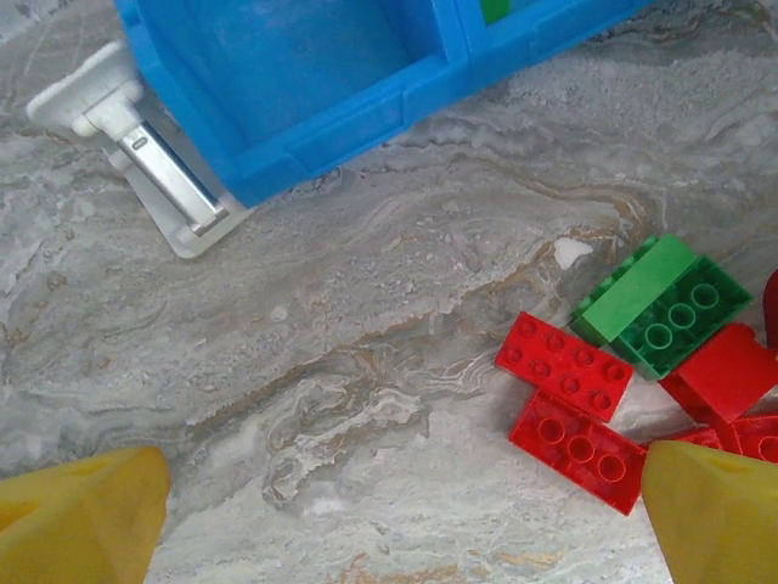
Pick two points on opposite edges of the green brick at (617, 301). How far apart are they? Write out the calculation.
Physical size ≈ 6.8 cm
Edge pixels: (581, 336), (681, 241)
Size in pixels = √((681 - 581)² + (336 - 241)²) = 138 px
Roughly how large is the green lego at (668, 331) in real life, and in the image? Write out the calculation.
Physical size ≈ 6.7 cm
Edge pixels: (635, 364), (729, 275)
Size in pixels = √((729 - 635)² + (364 - 275)²) = 129 px
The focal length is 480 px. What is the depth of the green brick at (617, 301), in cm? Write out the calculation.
Distance = focal length · physical size / size in pixels = 480 · 6.8 / 138 = 23.7 cm
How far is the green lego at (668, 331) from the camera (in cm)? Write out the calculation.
Distance = focal length · physical size / size in pixels = 480 · 6.7 / 129 = 24.9 cm
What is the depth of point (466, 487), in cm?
25.6
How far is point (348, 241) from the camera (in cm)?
30.3
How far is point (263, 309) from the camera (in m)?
0.300
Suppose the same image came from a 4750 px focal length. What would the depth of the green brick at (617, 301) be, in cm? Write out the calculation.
Distance = focal length · physical size / size in pixels = 4750 · 6.8 / 138 = 234.1 cm
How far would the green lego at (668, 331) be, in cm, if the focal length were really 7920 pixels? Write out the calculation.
Distance = focal length · physical size / size in pixels = 7920 · 6.7 / 129 = 411.3 cm
